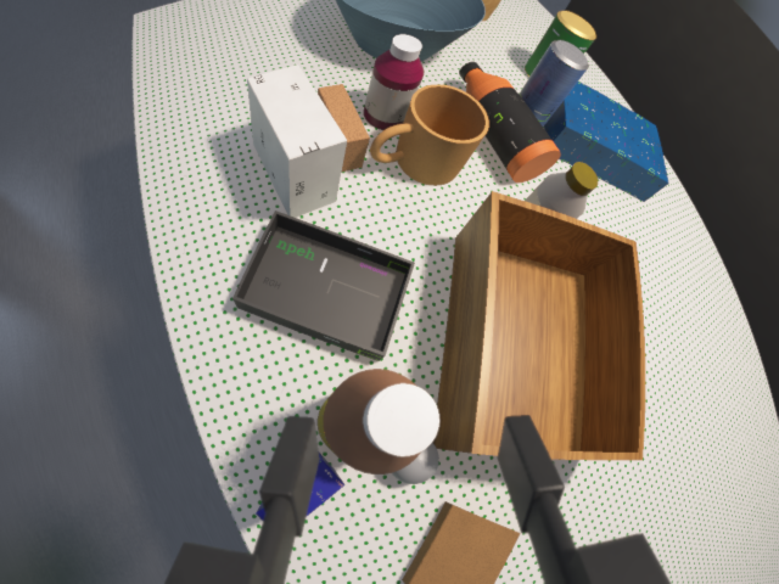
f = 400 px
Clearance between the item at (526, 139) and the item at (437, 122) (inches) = 1.4
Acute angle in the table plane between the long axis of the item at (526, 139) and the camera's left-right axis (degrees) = 66
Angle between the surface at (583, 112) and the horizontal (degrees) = 0
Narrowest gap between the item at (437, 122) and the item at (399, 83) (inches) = 0.4
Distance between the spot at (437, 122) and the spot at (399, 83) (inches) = 3.0
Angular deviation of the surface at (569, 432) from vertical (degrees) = 90
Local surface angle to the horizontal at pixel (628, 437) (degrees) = 90
